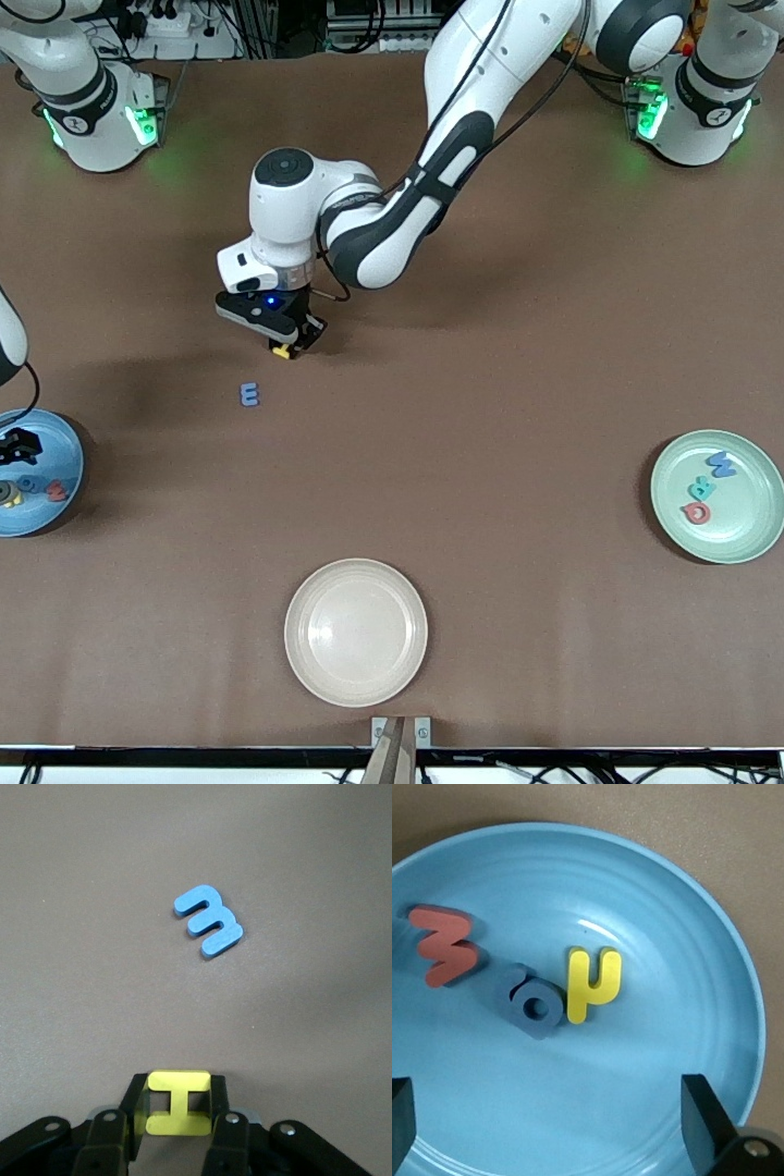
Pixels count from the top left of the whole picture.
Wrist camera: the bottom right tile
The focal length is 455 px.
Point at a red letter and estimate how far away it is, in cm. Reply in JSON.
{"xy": [442, 946], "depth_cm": 19.0}
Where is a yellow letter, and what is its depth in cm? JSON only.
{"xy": [578, 992], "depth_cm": 19.8}
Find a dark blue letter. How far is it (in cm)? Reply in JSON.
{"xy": [529, 1004], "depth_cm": 20.2}
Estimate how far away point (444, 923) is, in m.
0.188
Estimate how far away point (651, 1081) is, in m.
0.216
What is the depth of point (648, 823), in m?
0.200
